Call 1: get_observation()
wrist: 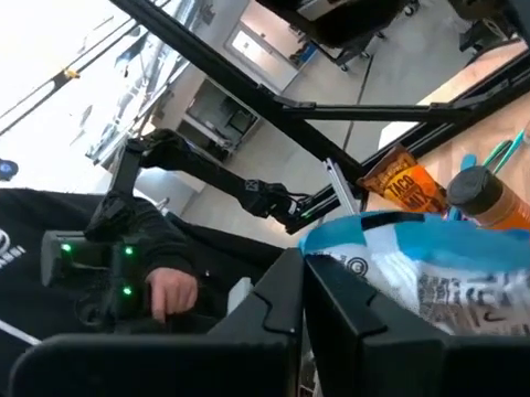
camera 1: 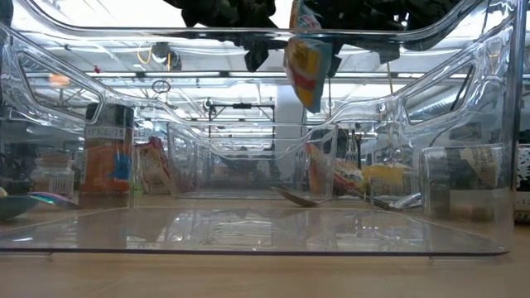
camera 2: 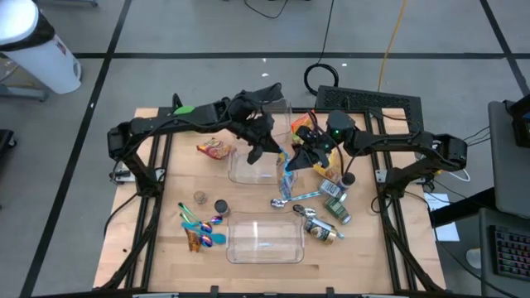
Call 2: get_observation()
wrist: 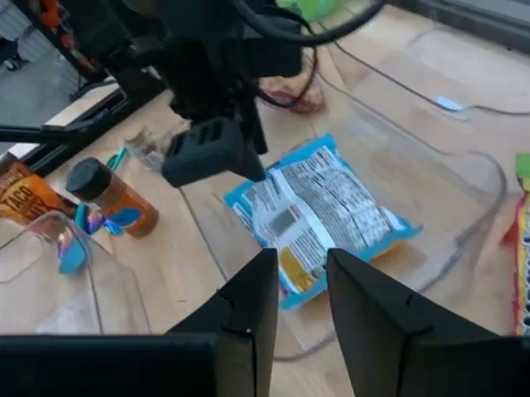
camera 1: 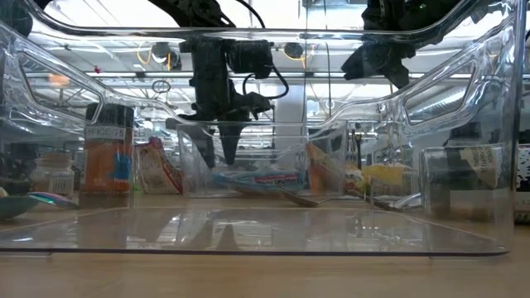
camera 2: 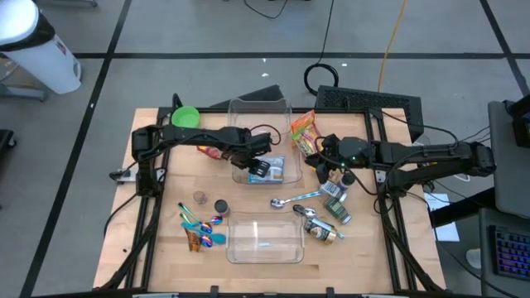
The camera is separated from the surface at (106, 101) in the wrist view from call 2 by 63.6 centimetres.
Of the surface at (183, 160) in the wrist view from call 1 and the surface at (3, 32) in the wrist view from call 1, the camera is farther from the surface at (3, 32) in the wrist view from call 1.
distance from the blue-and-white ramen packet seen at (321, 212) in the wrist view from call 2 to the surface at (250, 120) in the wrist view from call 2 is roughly 9.8 centimetres
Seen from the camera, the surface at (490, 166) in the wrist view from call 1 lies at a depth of 46.9 centimetres.
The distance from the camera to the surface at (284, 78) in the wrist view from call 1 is 539.4 centimetres.
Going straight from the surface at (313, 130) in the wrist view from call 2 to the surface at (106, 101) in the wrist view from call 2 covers 41.3 centimetres.
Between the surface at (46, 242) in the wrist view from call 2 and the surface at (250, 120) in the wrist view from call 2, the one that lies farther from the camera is the surface at (46, 242) in the wrist view from call 2.
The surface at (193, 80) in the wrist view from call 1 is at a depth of 543.9 centimetres.
